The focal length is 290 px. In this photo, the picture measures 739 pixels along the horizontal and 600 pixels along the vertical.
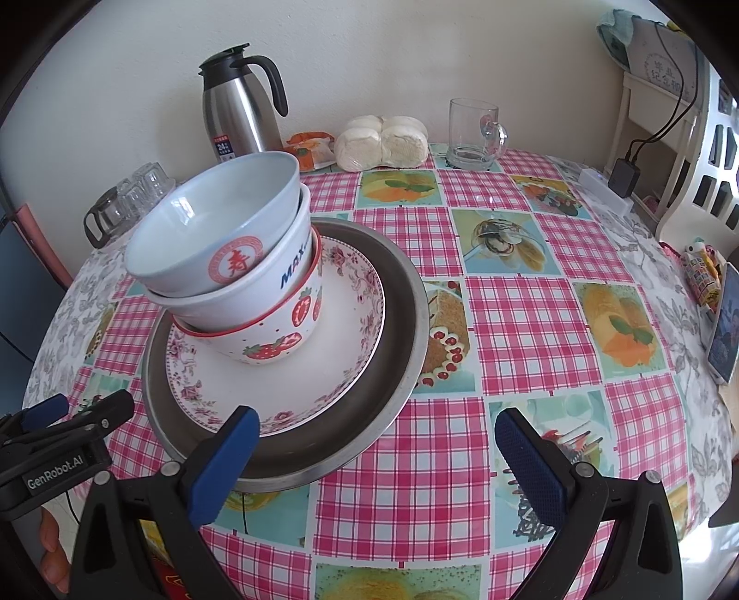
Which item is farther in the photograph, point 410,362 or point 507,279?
point 507,279

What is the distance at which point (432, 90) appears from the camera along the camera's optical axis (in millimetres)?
409

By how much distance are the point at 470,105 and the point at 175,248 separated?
0.477m

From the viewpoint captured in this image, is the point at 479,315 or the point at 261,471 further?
the point at 479,315

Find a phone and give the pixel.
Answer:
(723,323)

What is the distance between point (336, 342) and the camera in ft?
0.665

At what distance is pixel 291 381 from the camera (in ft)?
0.611

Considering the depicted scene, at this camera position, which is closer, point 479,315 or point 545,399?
point 545,399

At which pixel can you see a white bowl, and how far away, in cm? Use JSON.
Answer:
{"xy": [259, 296], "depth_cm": 12.8}

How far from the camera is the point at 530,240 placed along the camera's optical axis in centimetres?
29.5

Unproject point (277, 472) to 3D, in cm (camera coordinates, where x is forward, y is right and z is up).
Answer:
(13.1, -5.2, -7.9)

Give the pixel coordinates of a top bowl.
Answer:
(217, 236)

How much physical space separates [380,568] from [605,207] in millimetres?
579

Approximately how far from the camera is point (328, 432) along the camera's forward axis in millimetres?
148

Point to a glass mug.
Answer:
(474, 134)

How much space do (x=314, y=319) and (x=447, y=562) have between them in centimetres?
19.5

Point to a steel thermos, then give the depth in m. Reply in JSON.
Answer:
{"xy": [240, 116], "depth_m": 0.332}

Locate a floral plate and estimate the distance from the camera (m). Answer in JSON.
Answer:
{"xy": [351, 342], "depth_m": 0.199}

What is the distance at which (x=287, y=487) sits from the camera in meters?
0.125

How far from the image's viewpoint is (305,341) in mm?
206

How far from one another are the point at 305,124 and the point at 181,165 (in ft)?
1.174

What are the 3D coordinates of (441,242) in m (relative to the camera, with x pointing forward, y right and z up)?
(0.303, 0.074, 0.093)

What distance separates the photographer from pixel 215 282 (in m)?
0.112
